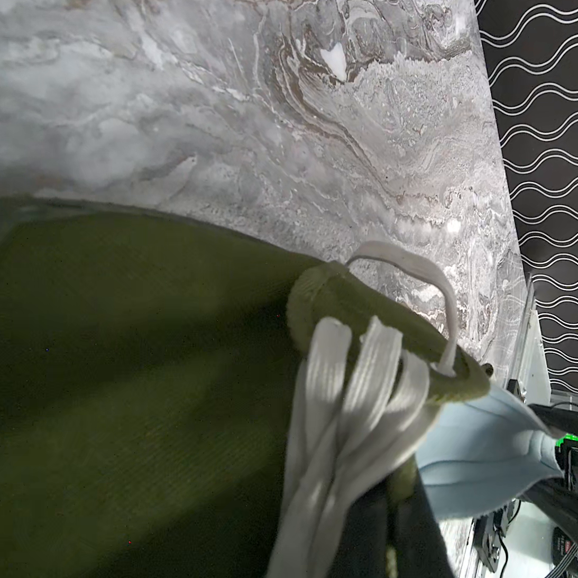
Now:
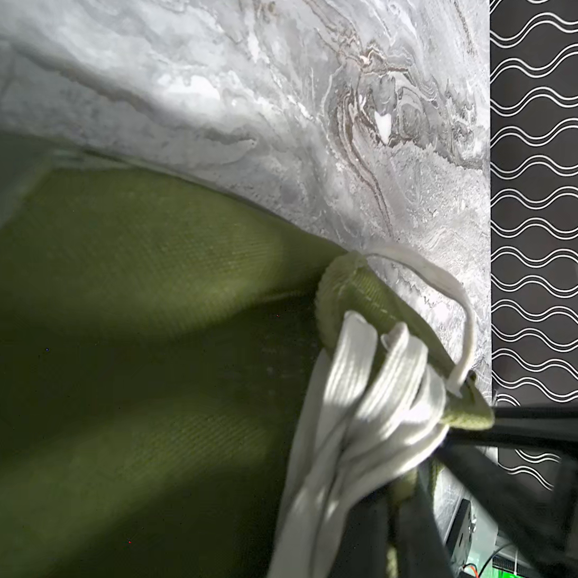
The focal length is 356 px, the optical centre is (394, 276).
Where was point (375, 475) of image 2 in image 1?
[372, 471]
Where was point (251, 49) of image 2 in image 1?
[152, 57]
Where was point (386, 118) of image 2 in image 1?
[337, 50]
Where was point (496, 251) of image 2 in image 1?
[505, 134]
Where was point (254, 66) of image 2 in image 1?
[162, 74]
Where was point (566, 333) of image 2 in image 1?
out of view
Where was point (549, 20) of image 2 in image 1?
out of view
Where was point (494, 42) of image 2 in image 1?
out of view
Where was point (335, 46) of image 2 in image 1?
out of view
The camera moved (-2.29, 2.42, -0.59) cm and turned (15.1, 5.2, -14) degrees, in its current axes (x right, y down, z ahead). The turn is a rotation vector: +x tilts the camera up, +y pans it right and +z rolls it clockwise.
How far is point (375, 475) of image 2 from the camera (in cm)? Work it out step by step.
Same point in image 1: (372, 471)
Lens distortion: small, but non-square pixels can throw off triangulation
Depth by eye: about 8.2 cm
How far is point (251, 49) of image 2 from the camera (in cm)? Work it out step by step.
Same point in image 1: (152, 57)
Lens distortion: small, but non-square pixels can throw off triangulation
Depth by eye: about 13.2 cm
